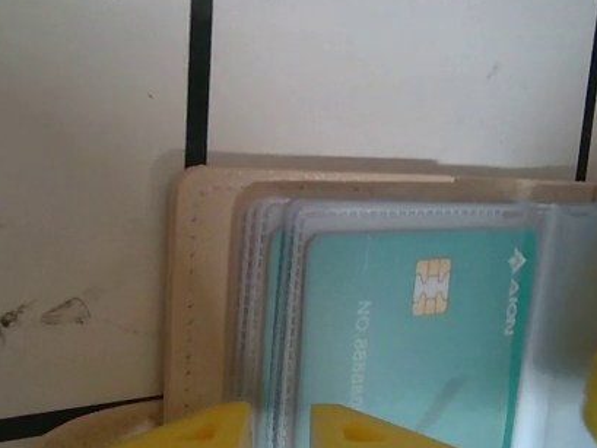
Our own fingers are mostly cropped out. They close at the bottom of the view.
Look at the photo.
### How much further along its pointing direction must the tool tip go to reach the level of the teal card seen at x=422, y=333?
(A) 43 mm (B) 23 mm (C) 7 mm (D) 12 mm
(B) 23 mm

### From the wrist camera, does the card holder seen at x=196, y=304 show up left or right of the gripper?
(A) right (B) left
(B) left

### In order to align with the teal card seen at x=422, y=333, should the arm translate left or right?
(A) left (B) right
(B) right

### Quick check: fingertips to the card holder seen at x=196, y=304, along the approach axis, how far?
13 mm.

